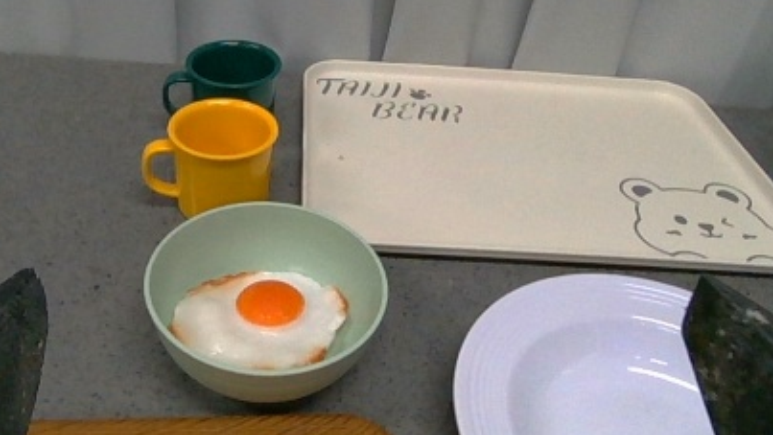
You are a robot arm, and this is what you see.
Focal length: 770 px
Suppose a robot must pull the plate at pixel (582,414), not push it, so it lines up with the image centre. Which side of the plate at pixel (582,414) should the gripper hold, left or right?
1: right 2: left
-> 2
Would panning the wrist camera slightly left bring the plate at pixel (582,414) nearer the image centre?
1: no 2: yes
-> 1
